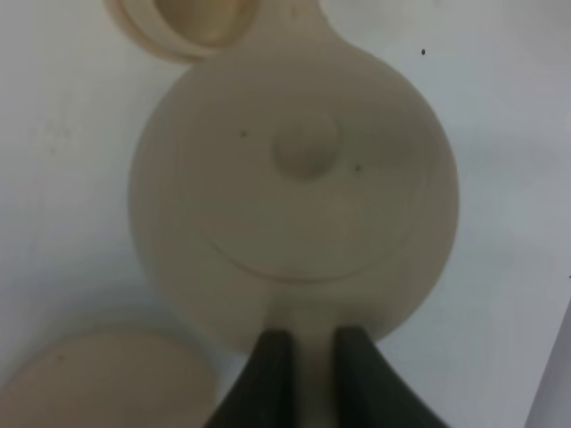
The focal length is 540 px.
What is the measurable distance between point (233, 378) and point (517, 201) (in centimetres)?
23.1

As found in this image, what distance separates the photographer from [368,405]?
0.084 metres

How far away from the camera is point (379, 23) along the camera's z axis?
294 millimetres

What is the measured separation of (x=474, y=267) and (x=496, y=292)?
0.036m

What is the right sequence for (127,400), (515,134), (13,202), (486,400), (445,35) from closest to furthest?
(13,202) → (127,400) → (445,35) → (515,134) → (486,400)

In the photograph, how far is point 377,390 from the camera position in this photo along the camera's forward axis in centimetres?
8.8

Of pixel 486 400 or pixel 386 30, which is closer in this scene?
pixel 386 30

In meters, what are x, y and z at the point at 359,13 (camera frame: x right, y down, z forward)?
(0.038, -0.105, 0.286)

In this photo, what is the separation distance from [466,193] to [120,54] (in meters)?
0.231

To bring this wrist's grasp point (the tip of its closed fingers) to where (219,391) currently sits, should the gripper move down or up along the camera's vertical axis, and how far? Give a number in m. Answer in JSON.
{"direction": "down", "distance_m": 0.071}

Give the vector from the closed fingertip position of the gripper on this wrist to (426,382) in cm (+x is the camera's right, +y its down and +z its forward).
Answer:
(9.7, 9.0, 27.1)

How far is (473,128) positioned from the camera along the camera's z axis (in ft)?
1.138

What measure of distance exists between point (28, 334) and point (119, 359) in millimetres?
43

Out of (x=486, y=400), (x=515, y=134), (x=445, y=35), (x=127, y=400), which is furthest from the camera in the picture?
(x=486, y=400)

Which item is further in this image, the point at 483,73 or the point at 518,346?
the point at 518,346

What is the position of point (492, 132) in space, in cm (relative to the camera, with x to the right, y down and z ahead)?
(13.3, -5.4, 35.6)

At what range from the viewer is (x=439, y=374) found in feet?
1.295

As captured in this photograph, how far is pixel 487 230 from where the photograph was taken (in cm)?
37.8

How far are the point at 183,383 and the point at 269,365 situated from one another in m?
0.207

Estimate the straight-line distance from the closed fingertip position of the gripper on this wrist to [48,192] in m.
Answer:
0.165

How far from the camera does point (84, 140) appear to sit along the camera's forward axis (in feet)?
0.791

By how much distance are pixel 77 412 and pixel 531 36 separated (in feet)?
1.122

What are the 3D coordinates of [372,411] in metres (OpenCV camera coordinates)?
(0.013, 0.030, 0.082)

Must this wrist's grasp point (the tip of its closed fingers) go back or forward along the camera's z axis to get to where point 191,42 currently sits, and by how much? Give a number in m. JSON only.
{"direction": "forward", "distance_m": 0.119}

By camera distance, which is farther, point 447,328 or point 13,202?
point 447,328

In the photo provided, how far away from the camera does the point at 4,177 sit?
0.755 feet

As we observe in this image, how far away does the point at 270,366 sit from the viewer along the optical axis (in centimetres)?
9.7
